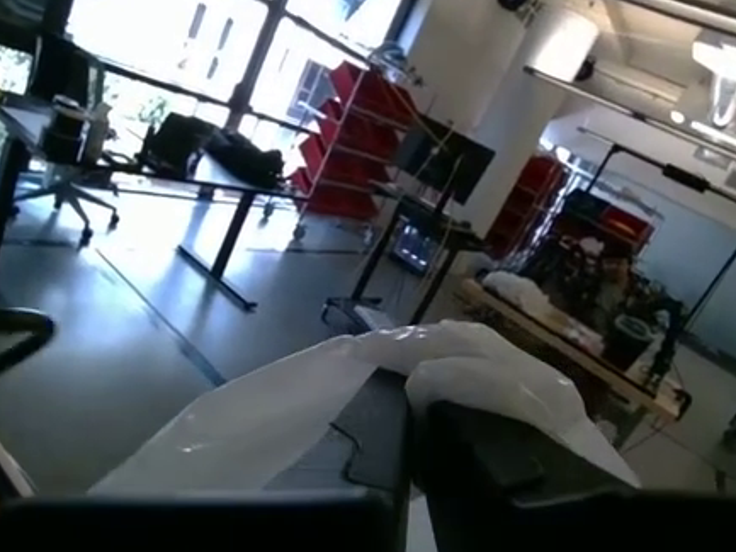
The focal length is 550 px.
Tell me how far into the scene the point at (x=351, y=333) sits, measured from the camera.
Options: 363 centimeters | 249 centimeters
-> 363 centimeters
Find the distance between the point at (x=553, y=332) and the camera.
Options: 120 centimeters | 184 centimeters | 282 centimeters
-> 282 centimeters
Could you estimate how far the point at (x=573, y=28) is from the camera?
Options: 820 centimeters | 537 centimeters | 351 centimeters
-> 537 centimeters
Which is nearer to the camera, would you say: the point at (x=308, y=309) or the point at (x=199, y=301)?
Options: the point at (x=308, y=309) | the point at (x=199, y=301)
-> the point at (x=199, y=301)
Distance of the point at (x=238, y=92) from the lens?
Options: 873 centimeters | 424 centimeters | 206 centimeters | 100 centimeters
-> 424 centimeters
